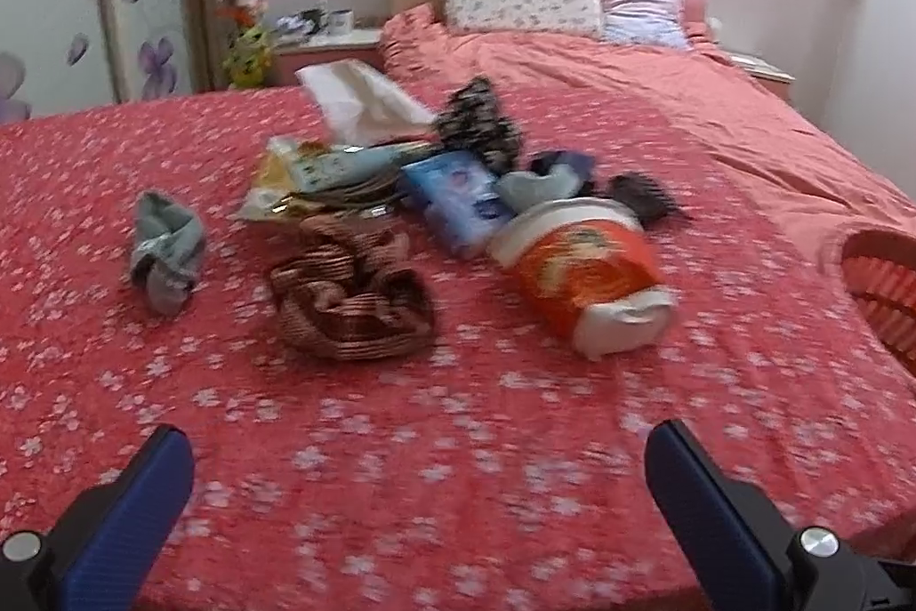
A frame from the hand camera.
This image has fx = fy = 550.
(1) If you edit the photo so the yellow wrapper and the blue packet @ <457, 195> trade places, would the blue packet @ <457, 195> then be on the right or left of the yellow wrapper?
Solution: Left.
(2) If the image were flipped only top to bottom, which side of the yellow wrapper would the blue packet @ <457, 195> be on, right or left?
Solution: Right.
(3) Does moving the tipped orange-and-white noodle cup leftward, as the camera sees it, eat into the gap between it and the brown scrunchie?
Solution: Yes.
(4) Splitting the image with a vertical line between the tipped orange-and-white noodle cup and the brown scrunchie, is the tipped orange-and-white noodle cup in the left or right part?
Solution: Right.
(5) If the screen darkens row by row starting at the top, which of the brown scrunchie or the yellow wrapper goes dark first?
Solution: The yellow wrapper.
